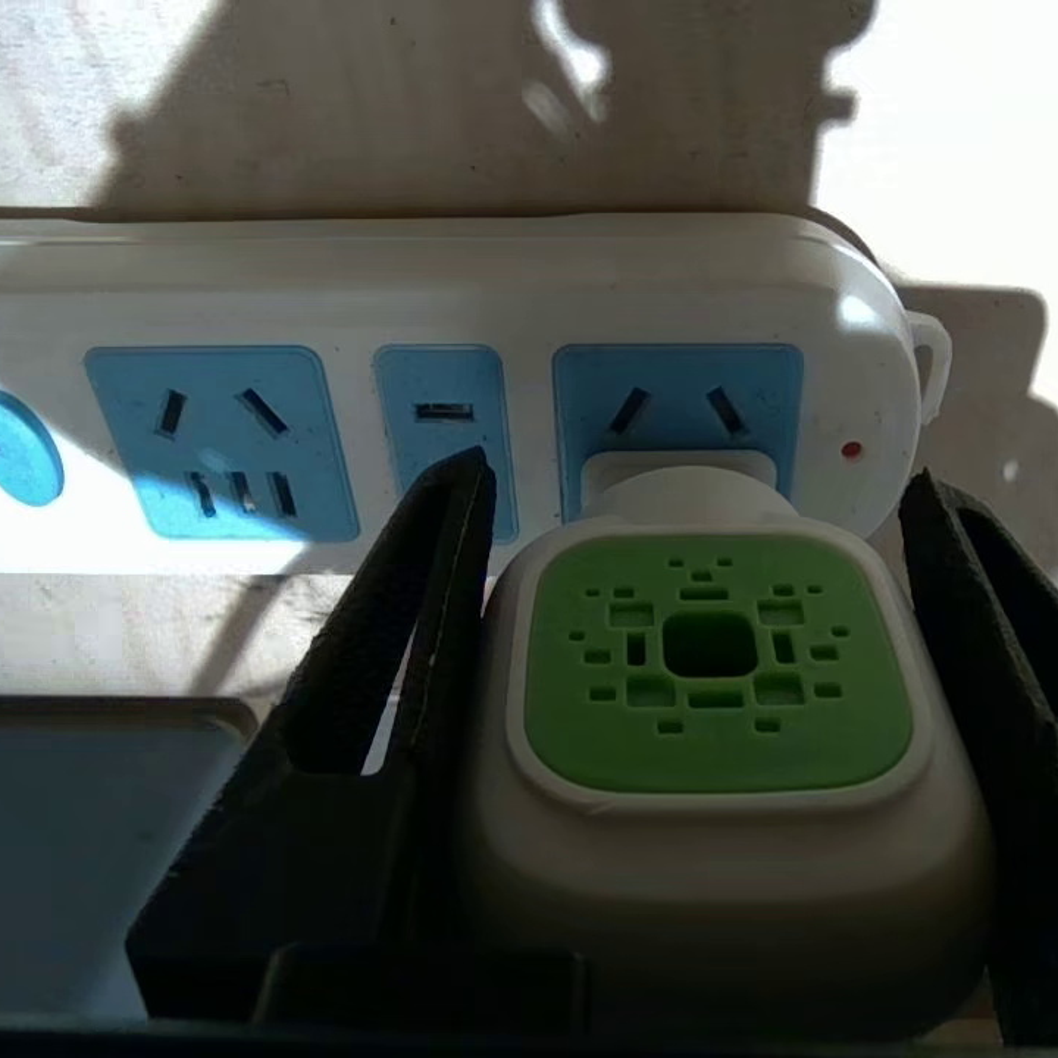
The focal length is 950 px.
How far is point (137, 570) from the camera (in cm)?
17.4
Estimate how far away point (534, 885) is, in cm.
7.3
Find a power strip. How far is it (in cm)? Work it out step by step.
Position in the image: (69, 398)
Endpoints: (332, 223), (335, 571)
Apparent size = √((335 − 332)² + (571 − 223)²) = 348 px
Physical size ≈ 6.0 cm
Depth = focal length × physical size ÷ apparent size = 950 × 6.0 ÷ 348 = 16.4 cm
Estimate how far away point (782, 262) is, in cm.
14.4
